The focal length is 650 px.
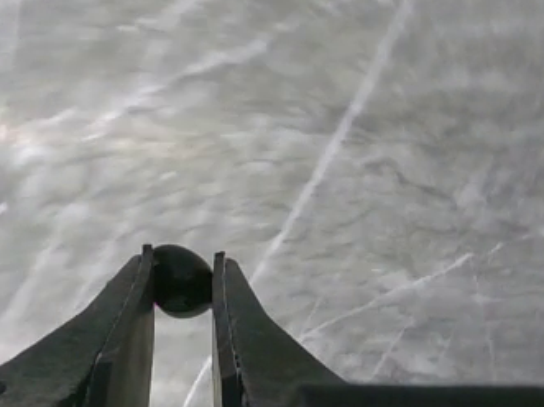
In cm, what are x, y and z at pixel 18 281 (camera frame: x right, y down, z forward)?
(-13.7, 4.2, 33.8)

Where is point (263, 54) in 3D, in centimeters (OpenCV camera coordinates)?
(-0.5, -7.7, 33.3)

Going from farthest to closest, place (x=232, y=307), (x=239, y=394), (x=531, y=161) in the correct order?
(x=531, y=161), (x=232, y=307), (x=239, y=394)

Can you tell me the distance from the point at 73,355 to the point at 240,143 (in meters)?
0.252

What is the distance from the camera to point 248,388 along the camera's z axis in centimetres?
7.6

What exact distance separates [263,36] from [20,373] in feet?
0.909

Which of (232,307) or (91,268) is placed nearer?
(232,307)

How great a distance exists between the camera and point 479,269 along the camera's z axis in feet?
1.070

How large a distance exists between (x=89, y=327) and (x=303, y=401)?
0.071 meters

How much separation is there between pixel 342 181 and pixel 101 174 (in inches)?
4.96

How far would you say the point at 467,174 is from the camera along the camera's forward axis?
32.7 cm

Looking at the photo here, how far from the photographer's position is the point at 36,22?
0.339 m

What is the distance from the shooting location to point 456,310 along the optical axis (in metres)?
0.327

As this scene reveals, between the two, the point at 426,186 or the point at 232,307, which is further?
the point at 426,186

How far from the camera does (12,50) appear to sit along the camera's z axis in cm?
34.0

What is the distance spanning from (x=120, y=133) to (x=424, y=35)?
16.3cm

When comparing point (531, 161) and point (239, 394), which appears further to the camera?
point (531, 161)

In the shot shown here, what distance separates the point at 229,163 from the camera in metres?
0.333

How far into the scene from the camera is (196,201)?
334mm

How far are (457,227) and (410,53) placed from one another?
0.293 ft

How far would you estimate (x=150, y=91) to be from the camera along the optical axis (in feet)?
1.102

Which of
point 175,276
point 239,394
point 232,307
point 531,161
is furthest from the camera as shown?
point 531,161

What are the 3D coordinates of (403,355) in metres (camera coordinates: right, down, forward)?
(0.064, 0.075, 0.327)
